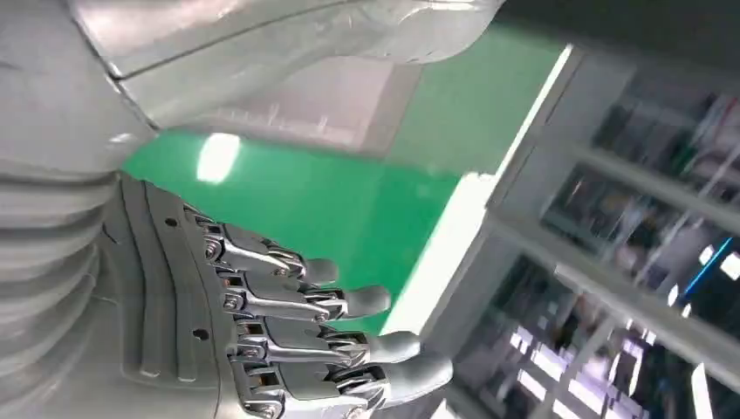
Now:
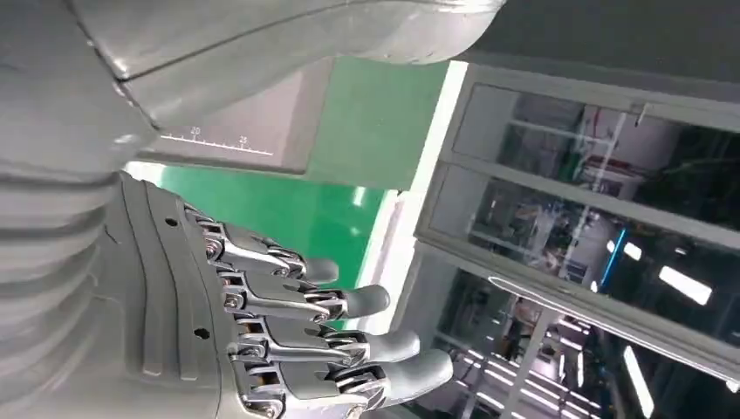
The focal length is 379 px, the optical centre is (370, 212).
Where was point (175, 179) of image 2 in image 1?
[252, 154]
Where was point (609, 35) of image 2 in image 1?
out of view
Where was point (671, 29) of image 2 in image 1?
out of view
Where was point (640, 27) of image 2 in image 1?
out of view
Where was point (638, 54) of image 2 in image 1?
out of view
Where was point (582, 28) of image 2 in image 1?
out of view
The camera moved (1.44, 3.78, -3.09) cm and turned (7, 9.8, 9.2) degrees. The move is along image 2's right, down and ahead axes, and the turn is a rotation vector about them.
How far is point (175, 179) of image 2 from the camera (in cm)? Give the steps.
Same point in image 1: (252, 154)
Lens distortion: small
Without the rotation = (252, 154) rotated by (-7, -9.8, -9.2) degrees = (173, 224)
Parallax in y = 224 - 179 = 45 px
Pixels from centre = 224 - 212 = 12 px
Depth = (focal length · move down - pixels from centre · move ahead) / parallax = (379 · 3.78 - 12 · (-3.09)) / 45 = (1432.62 - (-37.08)) / 45 = 1469.7 / 45 = 32.7 cm
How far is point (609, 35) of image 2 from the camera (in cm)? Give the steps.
Same point in image 1: out of view, so can't triangulate
Depth ≈ 25.0 cm
